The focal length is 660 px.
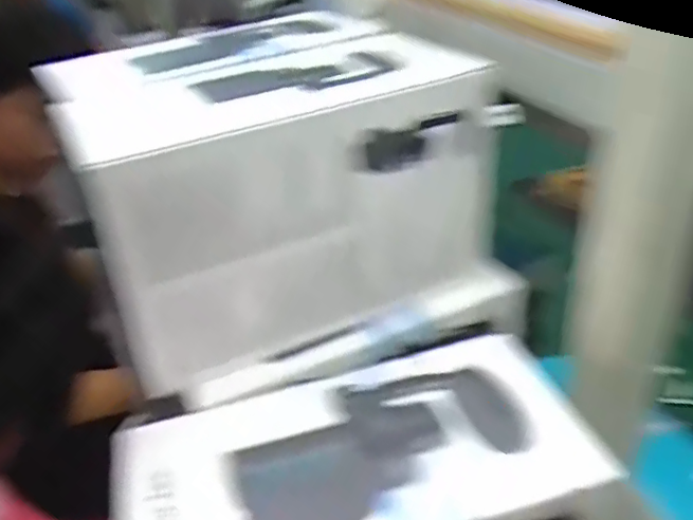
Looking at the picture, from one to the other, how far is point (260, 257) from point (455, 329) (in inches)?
5.94

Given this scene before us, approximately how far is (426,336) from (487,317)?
0.158ft

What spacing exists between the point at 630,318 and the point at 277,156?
0.211 m

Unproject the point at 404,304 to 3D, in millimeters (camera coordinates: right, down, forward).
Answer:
(37, 29, 426)

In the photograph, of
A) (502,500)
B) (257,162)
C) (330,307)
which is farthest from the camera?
(330,307)

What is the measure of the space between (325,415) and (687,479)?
370 mm

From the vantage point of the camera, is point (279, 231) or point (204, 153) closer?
point (204, 153)

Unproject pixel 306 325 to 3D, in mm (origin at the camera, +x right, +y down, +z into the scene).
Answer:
(-25, 40, 404)

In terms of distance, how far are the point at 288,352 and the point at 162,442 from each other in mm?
92

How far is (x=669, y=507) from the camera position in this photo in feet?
1.801

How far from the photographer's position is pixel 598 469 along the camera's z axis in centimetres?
32.1

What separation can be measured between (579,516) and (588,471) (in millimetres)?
22

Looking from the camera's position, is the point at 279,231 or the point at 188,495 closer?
the point at 188,495

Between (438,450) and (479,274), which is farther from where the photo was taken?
(479,274)

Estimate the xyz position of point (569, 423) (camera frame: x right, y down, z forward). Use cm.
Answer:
(11.6, 8.5, 34.7)

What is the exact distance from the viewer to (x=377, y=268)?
1.338 ft

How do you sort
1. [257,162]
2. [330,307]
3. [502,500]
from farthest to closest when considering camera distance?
1. [330,307]
2. [257,162]
3. [502,500]

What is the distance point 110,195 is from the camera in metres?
0.303

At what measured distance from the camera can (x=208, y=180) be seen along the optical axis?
1.074ft

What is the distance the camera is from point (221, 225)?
1.121 feet

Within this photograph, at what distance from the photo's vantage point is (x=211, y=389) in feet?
1.285

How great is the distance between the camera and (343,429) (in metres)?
0.350

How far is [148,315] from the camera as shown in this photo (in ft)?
1.132
